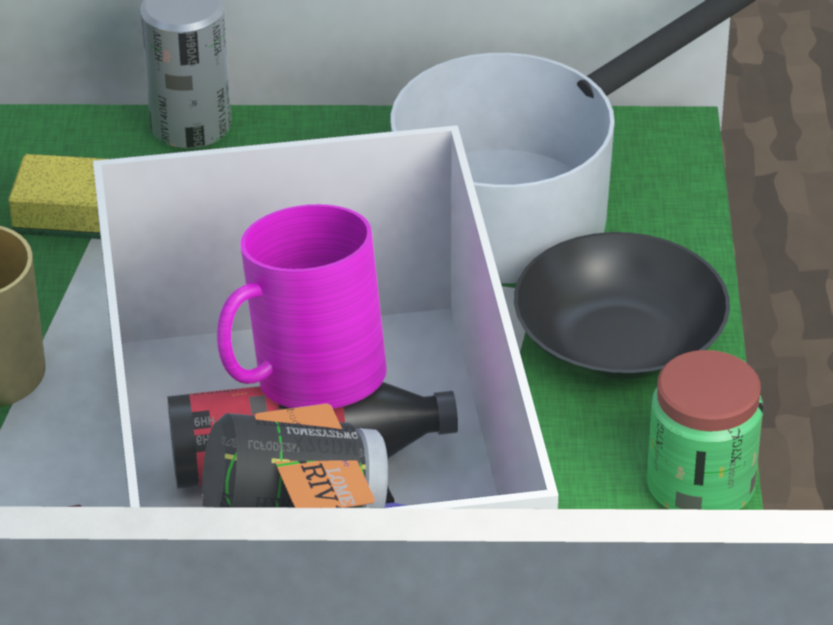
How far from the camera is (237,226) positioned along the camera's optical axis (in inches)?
80.44

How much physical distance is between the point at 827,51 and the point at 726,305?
1789 millimetres

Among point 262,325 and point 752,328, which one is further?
point 752,328

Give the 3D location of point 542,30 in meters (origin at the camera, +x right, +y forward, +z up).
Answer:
(0.104, 2.336, 0.233)

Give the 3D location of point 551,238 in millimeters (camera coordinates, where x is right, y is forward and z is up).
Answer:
(102, 2132, 56)

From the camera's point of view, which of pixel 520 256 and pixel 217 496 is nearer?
pixel 217 496

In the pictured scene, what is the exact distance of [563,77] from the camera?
2.207m

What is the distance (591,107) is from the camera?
7.202ft

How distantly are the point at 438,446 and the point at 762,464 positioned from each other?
124.4cm

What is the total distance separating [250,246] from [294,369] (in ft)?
0.293

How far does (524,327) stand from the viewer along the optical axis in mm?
2053

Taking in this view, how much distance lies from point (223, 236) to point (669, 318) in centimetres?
34.1

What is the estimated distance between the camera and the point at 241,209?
6.671 ft

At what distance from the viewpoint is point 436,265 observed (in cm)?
209.6

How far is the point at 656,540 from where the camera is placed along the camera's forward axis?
4.101 ft

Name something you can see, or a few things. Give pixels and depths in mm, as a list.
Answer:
- jar [704,432]: 1905 mm
- bowl [621,303]: 2126 mm

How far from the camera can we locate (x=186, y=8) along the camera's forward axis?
7.273ft

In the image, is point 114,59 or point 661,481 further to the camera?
point 114,59
